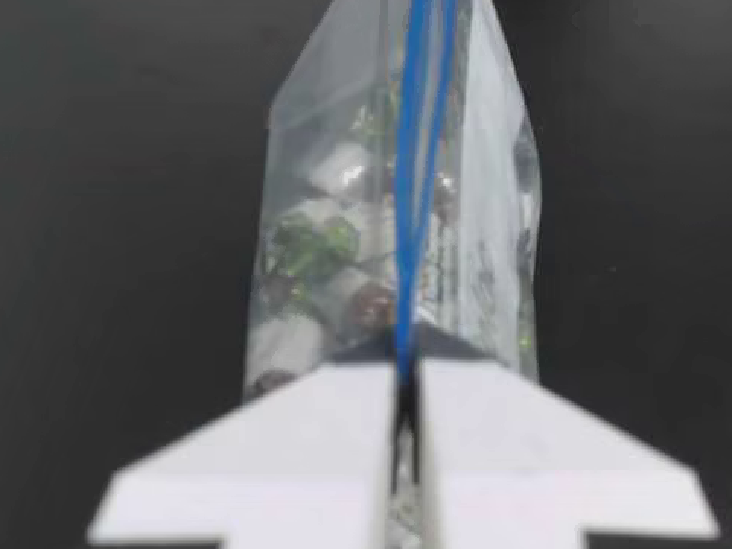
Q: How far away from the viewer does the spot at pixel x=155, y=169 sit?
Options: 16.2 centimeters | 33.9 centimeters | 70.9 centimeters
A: 33.9 centimeters
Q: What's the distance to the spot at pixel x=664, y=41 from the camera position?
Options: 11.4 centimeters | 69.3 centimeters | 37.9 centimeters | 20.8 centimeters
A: 37.9 centimeters
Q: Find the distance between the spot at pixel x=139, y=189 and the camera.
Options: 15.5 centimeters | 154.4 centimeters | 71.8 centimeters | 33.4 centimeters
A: 33.4 centimeters
